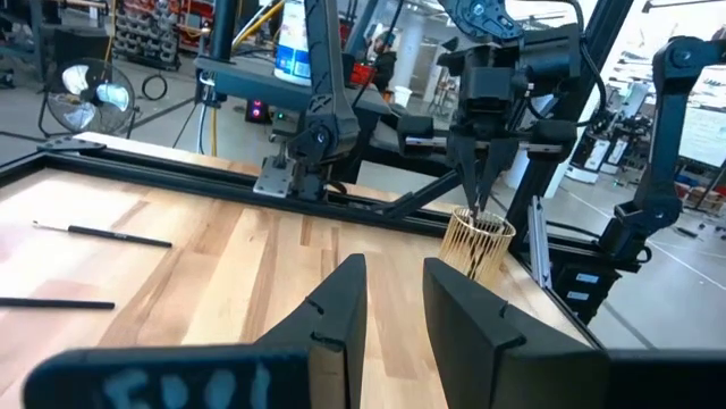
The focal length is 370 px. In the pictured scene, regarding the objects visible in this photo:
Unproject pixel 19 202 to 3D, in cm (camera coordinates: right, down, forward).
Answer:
(-39.3, -0.6, 41.2)

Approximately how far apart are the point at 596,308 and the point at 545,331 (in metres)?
0.773

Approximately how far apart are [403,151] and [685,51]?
0.466m

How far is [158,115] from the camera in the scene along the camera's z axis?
10.769 ft

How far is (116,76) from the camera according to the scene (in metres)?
2.669

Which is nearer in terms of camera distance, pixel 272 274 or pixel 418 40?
pixel 272 274

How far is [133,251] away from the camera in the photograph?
0.386m

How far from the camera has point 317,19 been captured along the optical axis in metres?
0.500

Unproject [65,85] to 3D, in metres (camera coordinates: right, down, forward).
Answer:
(-2.141, -0.867, 2.584)

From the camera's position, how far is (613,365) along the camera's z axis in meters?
0.037

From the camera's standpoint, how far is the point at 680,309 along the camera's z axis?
243.6 centimetres

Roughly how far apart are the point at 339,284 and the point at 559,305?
0.524 metres

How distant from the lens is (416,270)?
1.643 feet

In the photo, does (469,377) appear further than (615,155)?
No

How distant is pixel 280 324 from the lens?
0.066m

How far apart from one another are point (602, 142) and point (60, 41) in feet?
18.696

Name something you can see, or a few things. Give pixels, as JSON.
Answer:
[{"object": "pale wire holder", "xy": [477, 241]}]

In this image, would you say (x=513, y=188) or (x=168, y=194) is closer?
(x=168, y=194)
